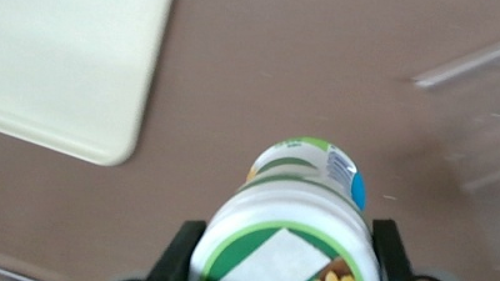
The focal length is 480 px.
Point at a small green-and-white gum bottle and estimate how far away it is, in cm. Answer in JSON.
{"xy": [286, 271], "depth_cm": 12.7}
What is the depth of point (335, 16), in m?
0.467
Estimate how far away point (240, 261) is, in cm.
12.7
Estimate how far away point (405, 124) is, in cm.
47.7
